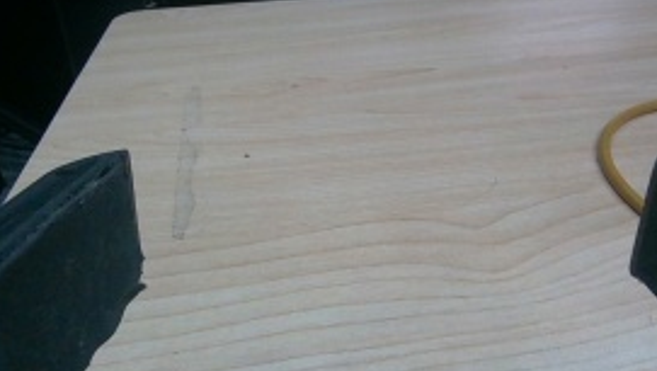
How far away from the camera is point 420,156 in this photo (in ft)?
0.851

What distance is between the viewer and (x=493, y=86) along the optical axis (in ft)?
1.071

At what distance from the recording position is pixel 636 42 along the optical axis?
381 millimetres

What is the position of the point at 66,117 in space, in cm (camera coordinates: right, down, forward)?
(-15.7, -4.1, 31.5)

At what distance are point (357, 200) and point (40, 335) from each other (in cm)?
17.4

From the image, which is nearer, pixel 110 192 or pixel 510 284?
pixel 110 192

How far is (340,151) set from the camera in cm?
26.7

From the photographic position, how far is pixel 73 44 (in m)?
1.343

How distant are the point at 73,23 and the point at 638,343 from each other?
57.22 inches

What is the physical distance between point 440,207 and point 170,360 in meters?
0.122

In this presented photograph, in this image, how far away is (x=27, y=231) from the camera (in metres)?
0.066

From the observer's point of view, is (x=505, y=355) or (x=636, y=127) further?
(x=636, y=127)

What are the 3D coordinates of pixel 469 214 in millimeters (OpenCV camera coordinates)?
(59, 12, 221)

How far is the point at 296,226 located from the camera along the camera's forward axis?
0.719ft

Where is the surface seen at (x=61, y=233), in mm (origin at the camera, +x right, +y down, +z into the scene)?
(-35, 6, 71)

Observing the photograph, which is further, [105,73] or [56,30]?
[56,30]

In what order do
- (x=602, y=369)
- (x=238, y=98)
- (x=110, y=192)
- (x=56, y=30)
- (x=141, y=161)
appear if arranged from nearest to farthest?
1. (x=110, y=192)
2. (x=602, y=369)
3. (x=141, y=161)
4. (x=238, y=98)
5. (x=56, y=30)

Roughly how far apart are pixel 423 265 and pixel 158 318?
3.75 inches

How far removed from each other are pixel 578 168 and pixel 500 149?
0.121 feet

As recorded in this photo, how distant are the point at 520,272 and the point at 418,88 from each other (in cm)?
16.4

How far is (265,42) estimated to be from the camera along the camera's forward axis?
1.346 ft

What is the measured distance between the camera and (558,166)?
247mm

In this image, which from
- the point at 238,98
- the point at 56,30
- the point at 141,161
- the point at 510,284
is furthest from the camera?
the point at 56,30
